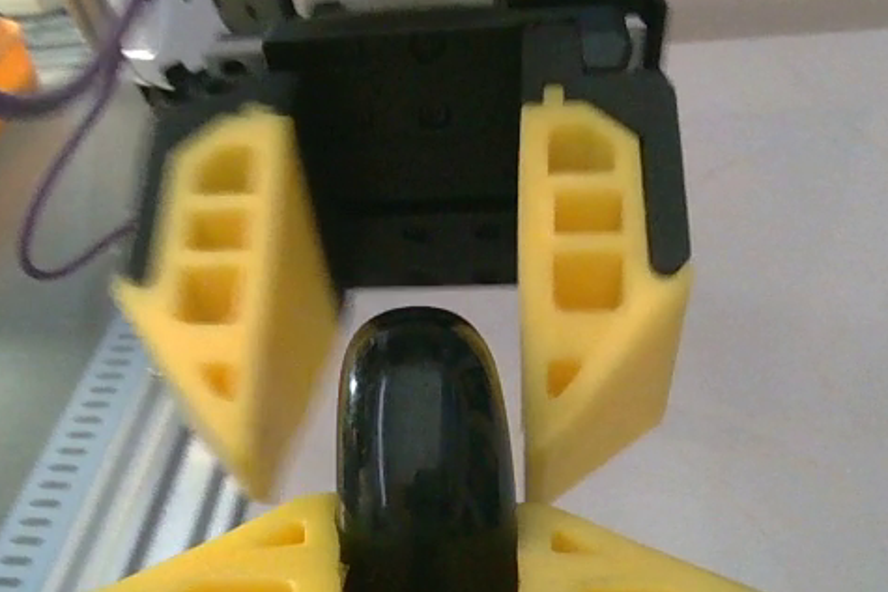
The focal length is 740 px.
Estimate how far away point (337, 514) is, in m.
0.083
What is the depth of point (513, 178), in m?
0.160
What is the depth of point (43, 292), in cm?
52.7
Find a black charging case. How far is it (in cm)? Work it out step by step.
Position in the image: (429, 503)
Edges: (340, 510), (515, 501)
Size in the image = sqrt((515 - 340)^2 + (510 - 501)^2) = 175 px
Actual size: about 1.9 cm
Depth = focal length * actual size / size in the image = 740 * 1.9 / 175 = 8.0 cm
